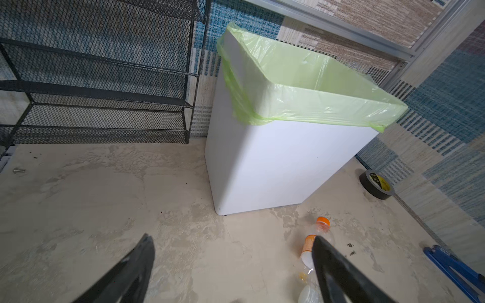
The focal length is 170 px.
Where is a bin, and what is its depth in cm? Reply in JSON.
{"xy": [283, 162], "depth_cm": 30.1}
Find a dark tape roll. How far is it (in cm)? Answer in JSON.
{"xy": [376, 187], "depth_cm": 60.0}
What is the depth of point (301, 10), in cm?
39.5
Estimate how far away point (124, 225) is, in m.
0.34
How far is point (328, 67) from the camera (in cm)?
42.0
